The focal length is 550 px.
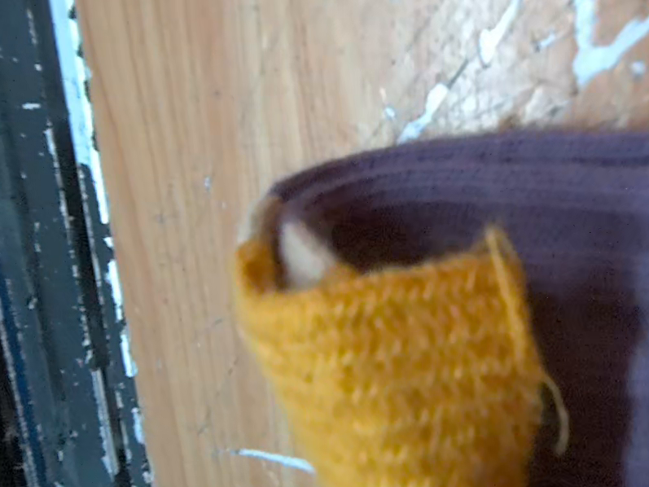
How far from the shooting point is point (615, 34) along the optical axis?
0.213 ft

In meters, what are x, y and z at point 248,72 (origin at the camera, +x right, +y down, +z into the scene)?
(-0.013, -0.031, 0.109)

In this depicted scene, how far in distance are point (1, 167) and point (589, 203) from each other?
0.18 meters

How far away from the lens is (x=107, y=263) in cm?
16.5

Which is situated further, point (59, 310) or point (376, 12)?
point (59, 310)

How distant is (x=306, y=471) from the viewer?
129 millimetres

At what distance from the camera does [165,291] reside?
0.14 meters

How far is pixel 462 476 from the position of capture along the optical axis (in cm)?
6.3

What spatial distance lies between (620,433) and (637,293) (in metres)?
0.02

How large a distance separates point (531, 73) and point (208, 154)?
7.2cm

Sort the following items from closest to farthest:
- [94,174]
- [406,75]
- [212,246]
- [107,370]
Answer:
[406,75]
[212,246]
[94,174]
[107,370]

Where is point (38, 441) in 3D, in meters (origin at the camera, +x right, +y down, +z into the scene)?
(-0.095, 0.063, 0.221)

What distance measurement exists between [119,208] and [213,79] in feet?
0.16

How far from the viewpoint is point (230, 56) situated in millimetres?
111

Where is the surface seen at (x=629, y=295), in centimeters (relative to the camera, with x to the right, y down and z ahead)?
(4.2, 0.7, 6.9)

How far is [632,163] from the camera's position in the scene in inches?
2.58

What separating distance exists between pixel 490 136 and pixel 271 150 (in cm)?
4.7

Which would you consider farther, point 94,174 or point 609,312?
point 94,174

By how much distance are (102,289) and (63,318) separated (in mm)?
27

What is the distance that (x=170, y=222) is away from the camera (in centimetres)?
13.7

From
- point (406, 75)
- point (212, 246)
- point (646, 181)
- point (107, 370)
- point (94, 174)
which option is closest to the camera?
point (646, 181)

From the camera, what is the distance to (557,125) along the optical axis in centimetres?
7.3
